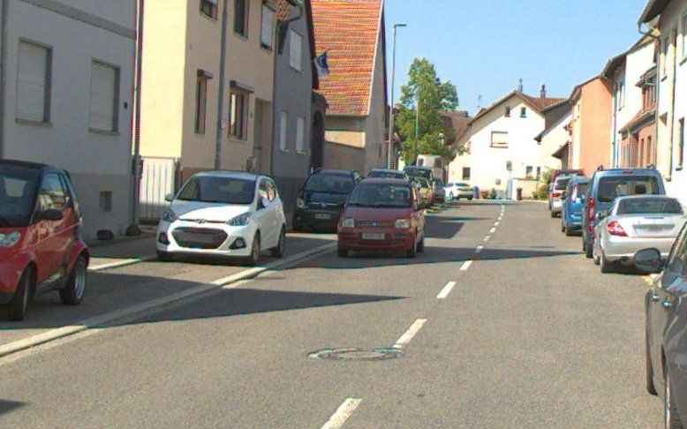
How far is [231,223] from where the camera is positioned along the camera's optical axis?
2452 centimetres

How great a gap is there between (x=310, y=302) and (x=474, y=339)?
4.63 m

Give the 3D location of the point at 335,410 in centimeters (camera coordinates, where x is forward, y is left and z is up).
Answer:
(981, 4, -126)

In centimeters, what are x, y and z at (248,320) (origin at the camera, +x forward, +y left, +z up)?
(1613, 103, -112)

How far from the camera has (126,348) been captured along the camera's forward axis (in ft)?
44.0

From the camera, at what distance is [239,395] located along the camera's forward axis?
34.8 ft

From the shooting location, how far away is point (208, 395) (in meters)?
10.6

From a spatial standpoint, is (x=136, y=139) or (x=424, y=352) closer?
(x=424, y=352)

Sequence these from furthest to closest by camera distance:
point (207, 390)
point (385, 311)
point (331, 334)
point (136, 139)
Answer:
1. point (136, 139)
2. point (385, 311)
3. point (331, 334)
4. point (207, 390)

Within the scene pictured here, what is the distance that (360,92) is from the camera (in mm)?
78431

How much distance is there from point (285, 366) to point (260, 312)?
4.93 meters

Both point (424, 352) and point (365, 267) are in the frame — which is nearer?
point (424, 352)

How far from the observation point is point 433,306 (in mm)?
17738

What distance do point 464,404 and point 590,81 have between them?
228ft

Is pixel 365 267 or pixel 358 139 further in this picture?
pixel 358 139

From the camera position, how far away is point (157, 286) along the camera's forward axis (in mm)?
20030

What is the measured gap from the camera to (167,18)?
118 feet

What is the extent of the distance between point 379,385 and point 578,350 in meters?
2.81

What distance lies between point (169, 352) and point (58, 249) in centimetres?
340

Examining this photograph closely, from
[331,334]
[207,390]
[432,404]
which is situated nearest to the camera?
[432,404]

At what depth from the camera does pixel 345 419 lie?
372 inches

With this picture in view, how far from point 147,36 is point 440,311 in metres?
20.7

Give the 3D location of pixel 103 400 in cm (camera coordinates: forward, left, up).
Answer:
(1041, 166, -124)
